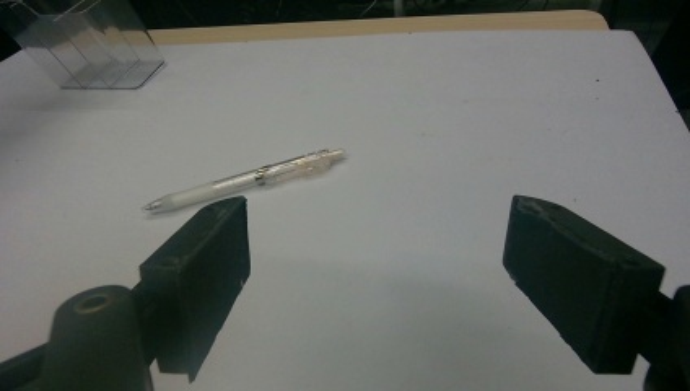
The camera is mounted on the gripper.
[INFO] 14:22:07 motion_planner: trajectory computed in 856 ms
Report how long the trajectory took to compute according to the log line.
The trajectory took 856 ms to compute.

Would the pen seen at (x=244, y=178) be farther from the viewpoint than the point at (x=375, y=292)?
yes

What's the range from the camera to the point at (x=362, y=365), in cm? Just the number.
16.5

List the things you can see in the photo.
There is a clear and white pen and a clear plastic container on a white table, with two dark gripper jaws in front.

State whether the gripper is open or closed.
The gripper is open.

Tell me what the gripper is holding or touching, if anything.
The gripper isn't holding anything.

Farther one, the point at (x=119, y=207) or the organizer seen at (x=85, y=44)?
organizer seen at (x=85, y=44)

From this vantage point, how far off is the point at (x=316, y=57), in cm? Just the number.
37.2

